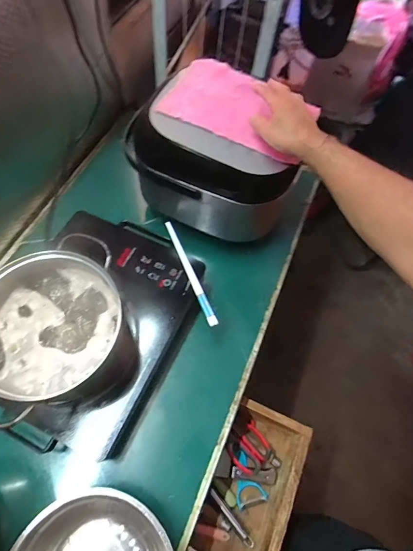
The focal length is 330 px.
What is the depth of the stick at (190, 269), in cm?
64.9
